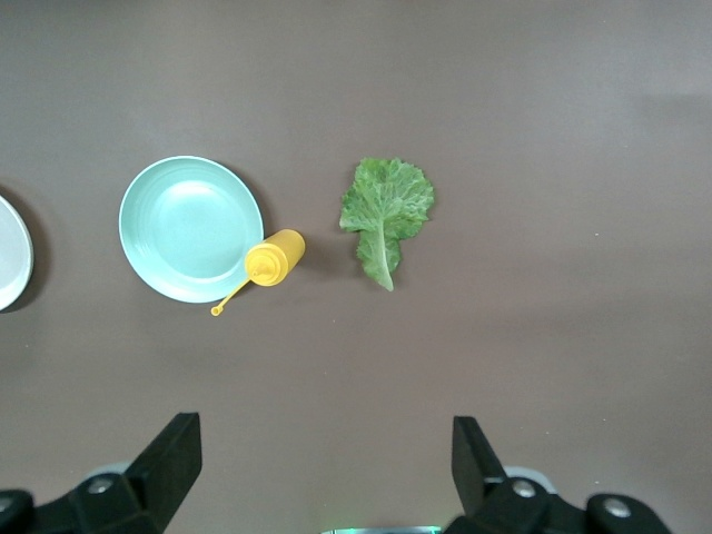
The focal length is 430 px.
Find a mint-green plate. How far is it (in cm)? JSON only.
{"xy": [189, 216], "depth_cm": 59.4}
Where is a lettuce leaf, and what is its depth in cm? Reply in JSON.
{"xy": [386, 203], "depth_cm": 56.8}
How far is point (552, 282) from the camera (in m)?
0.599
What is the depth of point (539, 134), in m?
0.557
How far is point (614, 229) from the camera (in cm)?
57.9
